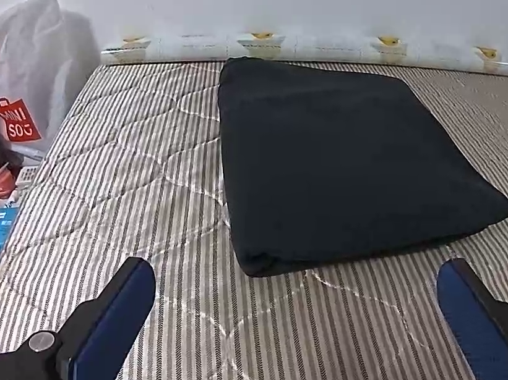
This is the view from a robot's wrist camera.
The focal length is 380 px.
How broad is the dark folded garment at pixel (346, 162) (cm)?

About 25 centimetres

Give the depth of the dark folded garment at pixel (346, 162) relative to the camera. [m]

About 0.38 metres

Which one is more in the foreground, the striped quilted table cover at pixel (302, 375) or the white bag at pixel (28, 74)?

The striped quilted table cover

